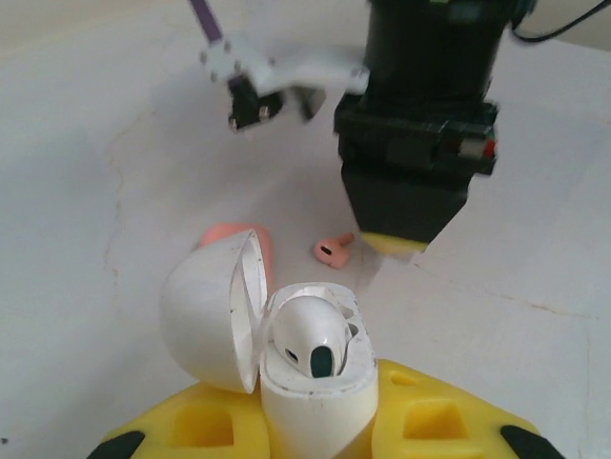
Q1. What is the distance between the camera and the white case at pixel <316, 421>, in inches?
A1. roughly 2.4 inches

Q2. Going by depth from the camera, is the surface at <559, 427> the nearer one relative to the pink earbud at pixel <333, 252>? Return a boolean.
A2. true

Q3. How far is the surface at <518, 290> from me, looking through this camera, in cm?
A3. roughly 24.8 centimetres

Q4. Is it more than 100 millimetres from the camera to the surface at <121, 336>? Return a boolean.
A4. true

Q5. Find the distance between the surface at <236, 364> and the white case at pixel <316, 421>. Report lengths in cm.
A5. roughly 1.5 centimetres

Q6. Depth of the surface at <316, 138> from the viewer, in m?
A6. roughly 0.361 metres

